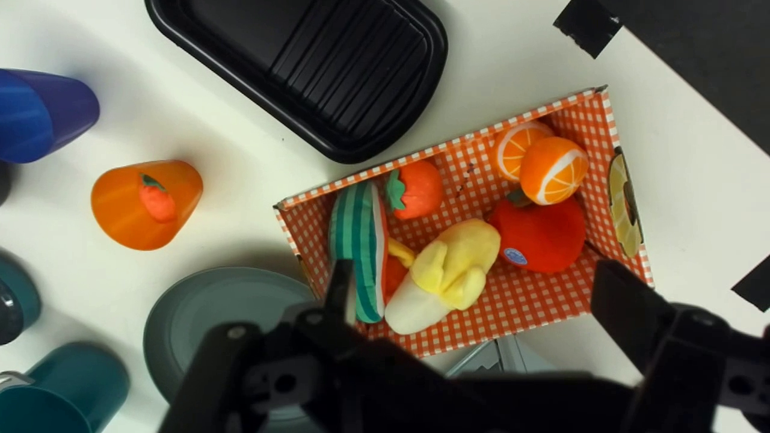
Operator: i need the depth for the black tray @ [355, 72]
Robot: approx. 406 millimetres
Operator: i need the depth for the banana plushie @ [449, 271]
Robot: approx. 373 millimetres
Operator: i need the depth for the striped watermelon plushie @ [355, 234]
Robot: approx. 379 millimetres
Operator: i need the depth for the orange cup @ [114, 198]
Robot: approx. 411 millimetres
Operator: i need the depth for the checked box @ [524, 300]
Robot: approx. 402 millimetres
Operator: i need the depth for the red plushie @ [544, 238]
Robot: approx. 367 millimetres
